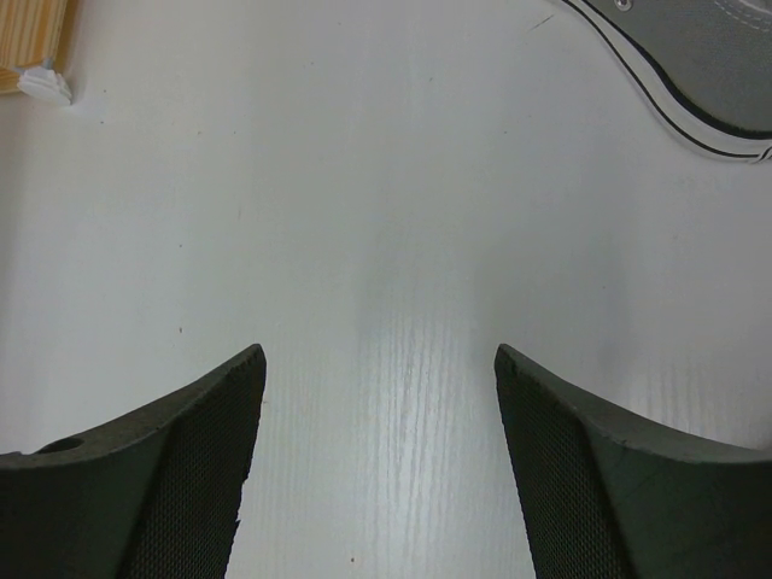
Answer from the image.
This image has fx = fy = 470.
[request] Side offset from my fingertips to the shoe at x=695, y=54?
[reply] 13.4 cm right
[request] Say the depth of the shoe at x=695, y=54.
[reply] ~19.7 cm
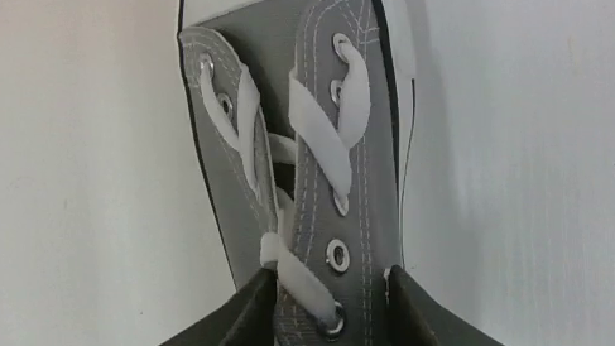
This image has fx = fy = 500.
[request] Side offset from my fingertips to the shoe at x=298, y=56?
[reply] 0.9 cm left
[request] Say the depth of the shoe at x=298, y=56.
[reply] ~14.2 cm
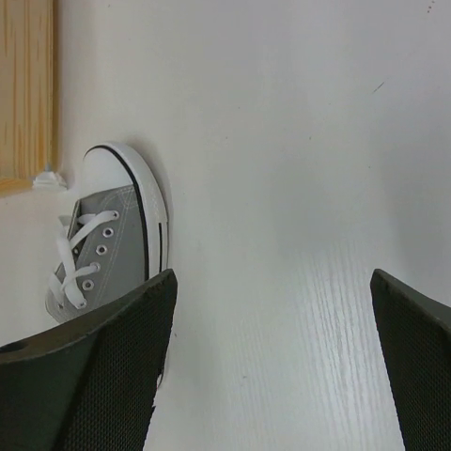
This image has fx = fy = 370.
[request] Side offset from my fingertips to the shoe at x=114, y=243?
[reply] 14.3 cm left
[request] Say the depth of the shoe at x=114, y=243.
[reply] ~32.8 cm
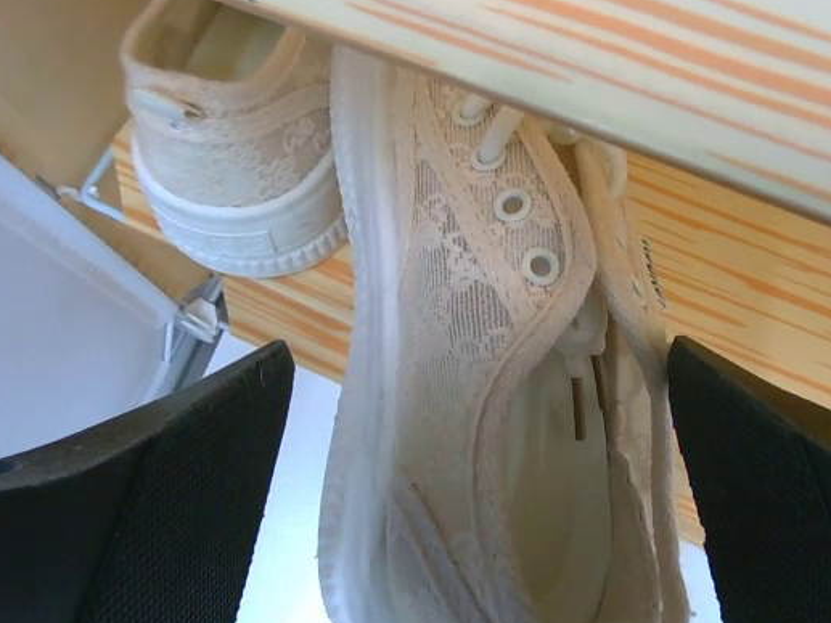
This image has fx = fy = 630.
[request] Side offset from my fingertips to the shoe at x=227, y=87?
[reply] 7.0 cm left
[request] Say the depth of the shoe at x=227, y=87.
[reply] ~17.8 cm
